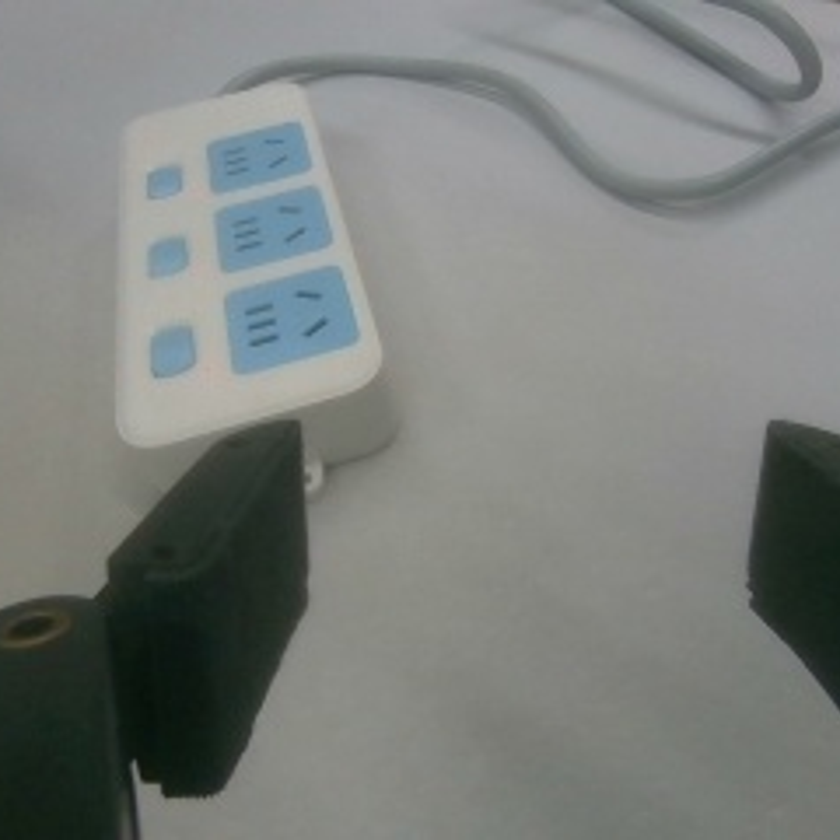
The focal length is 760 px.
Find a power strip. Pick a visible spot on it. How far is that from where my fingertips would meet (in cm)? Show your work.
Where the fingertips would meet: pixel (524, 464), depth ≈ 11.2 cm
Power strip: pixel (246, 330), depth ≈ 20.8 cm
Ahead = object depth − fingertip depth = 20.8 − 11.2 = 9.6 cm
Right of the fingertips ≈ -6.8 cm
Down from the fingertips ≈ -3.1 cm
Total distance = √(ahead² + right² + down²) = √(9.6² + (-6.8)² + (-3.1)²) = 12.2 cm
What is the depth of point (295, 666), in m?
0.180
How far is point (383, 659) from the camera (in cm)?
18.0
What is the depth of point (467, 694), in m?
0.173
